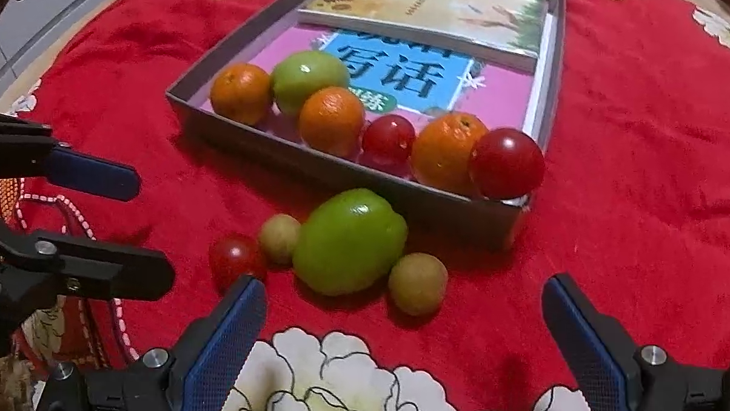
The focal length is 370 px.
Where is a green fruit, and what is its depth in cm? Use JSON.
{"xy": [348, 244], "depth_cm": 15.0}
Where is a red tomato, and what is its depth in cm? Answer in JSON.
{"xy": [507, 167], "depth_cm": 14.0}
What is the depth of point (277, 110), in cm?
22.4
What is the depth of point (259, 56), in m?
0.268
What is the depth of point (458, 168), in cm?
16.4
